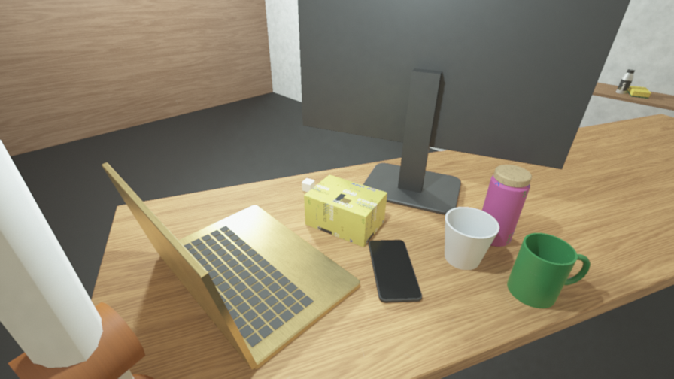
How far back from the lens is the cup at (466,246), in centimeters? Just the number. 57.6
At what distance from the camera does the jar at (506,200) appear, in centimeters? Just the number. 60.6
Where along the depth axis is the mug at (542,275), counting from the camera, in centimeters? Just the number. 51.3
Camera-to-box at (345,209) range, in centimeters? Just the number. 64.0
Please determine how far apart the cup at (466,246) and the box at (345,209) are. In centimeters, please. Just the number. 21.6
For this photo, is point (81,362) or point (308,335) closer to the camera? point (81,362)
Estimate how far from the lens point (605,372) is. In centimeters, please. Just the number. 138.1
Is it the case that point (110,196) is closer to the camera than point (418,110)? no
